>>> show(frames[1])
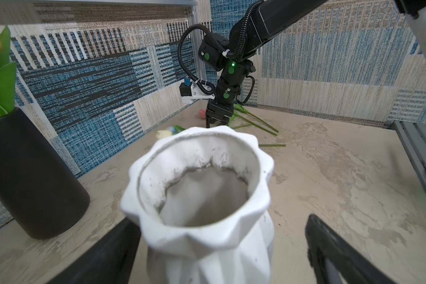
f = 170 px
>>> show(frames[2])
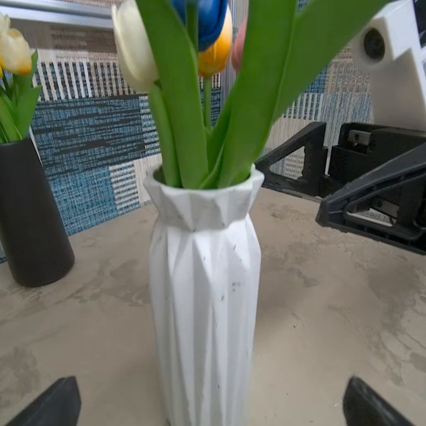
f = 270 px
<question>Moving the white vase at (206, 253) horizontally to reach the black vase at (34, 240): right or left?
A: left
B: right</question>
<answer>A: left</answer>
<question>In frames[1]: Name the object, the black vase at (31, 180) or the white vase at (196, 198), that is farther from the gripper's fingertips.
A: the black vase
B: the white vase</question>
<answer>A: the black vase</answer>
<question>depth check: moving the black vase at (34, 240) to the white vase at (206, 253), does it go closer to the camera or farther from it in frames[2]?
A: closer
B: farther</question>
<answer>A: closer</answer>
